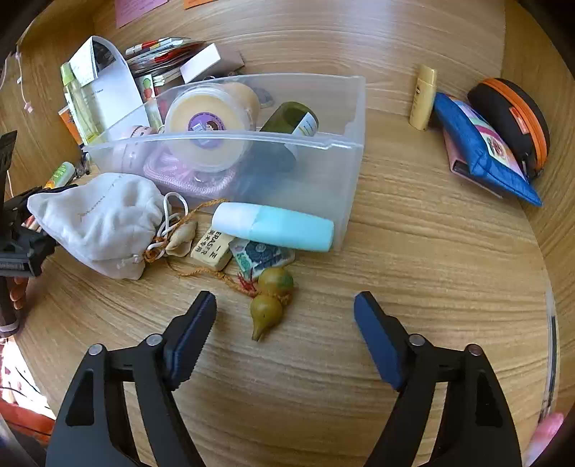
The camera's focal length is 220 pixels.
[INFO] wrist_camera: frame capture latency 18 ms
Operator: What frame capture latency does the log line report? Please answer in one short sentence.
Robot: The reported frame capture latency is 18 ms.
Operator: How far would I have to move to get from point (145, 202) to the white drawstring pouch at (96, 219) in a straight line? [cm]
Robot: 4 cm
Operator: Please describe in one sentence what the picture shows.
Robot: The picture shows a wooden surface holding a clear bin of assorted items, a white drawstring pouch and other small objects, with black gripper fingers in the foreground.
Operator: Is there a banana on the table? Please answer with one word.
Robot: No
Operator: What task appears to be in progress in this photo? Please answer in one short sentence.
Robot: The gripper appears to be reaching for a small gourd-shaped charm on the table.
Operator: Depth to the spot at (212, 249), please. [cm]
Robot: It's roughly 14 cm from the lens.
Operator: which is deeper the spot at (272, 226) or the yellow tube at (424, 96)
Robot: The yellow tube, I'd say.
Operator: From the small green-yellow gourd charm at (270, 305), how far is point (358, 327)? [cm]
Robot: Just about 5 cm.
